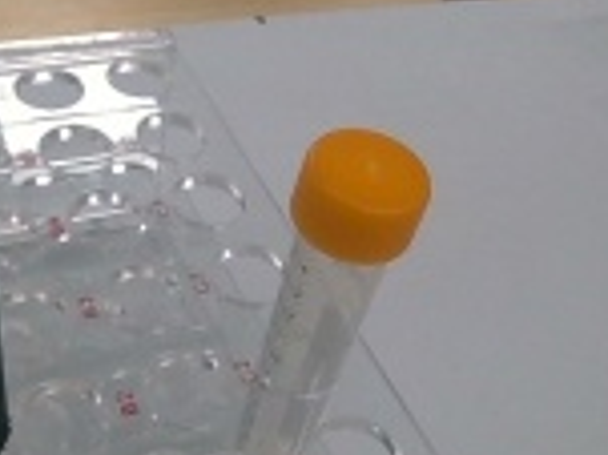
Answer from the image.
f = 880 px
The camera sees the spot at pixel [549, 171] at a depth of 361 mm.
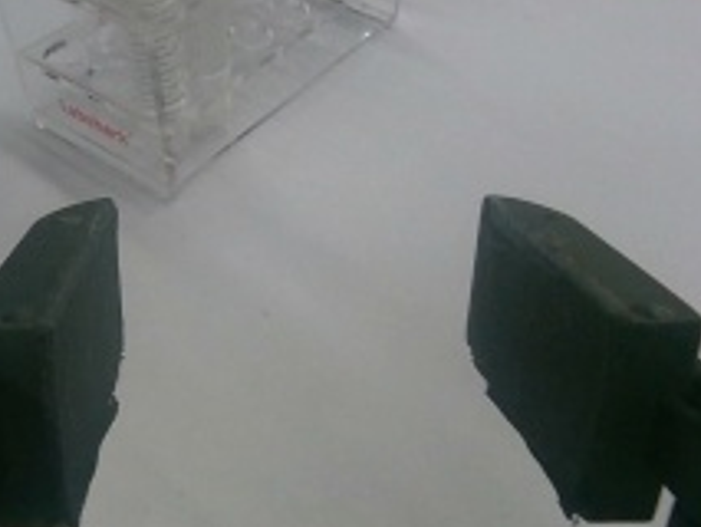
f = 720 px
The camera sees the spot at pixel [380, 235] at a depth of 250 mm.
